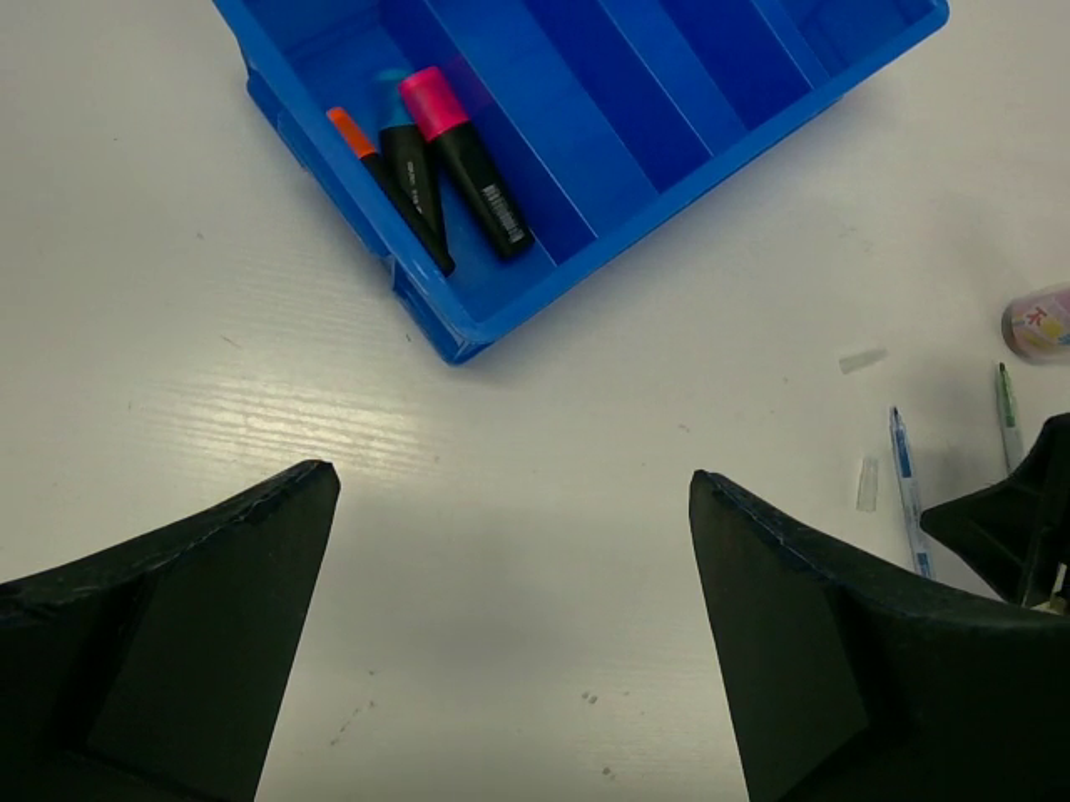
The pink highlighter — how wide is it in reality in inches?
0.9

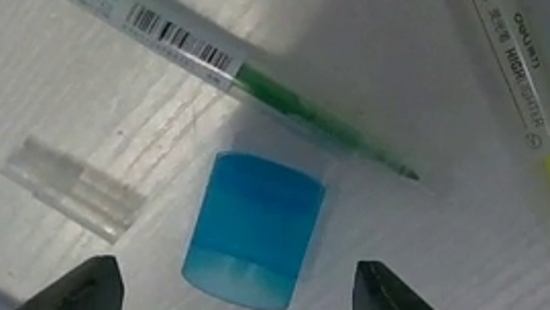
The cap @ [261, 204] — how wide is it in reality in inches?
1.0

